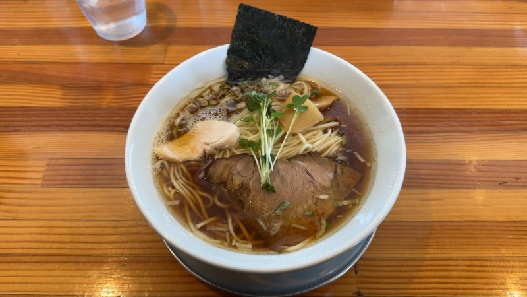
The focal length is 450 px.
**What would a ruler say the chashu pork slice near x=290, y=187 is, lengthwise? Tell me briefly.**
0.109 metres end to end.

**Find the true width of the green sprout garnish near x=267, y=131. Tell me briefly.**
Somewhere near 0.040 metres.

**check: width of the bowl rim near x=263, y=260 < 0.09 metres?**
No.

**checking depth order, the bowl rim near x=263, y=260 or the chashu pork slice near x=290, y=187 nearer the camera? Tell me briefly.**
The nearer one is the bowl rim.

